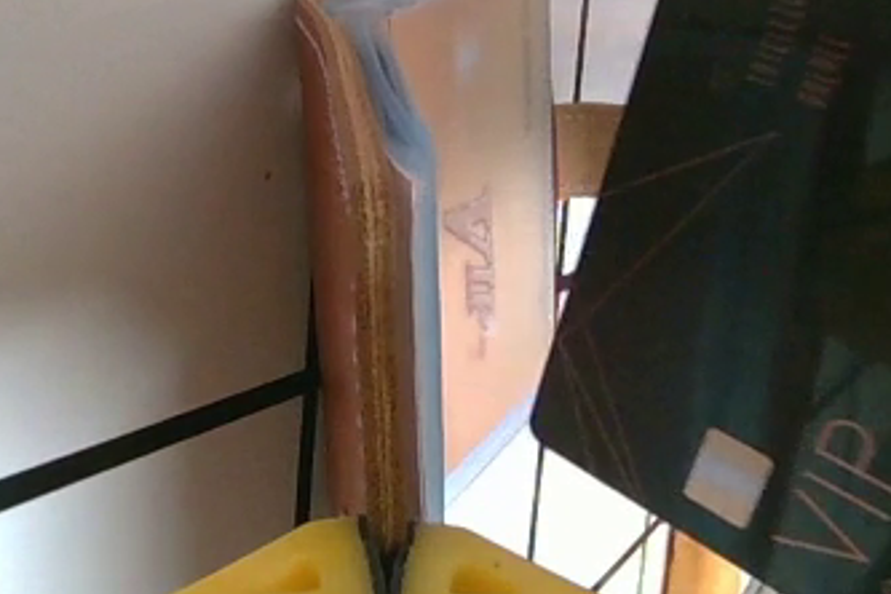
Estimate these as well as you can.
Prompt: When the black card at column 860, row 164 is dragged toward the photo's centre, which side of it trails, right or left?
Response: Right.

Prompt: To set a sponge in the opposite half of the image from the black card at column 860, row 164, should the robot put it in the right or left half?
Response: Left.

